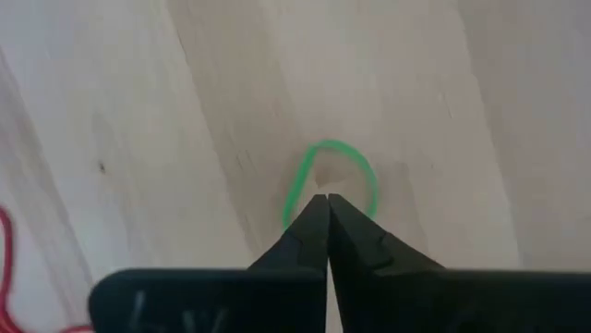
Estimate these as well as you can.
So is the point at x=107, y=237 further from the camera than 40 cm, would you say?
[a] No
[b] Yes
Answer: a
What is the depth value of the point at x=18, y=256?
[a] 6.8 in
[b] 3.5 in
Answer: a
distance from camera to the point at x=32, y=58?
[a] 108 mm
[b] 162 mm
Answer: b
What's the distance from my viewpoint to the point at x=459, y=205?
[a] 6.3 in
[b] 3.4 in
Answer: a
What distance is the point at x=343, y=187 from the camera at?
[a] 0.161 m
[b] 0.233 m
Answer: a
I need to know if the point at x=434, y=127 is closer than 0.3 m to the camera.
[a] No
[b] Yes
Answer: b
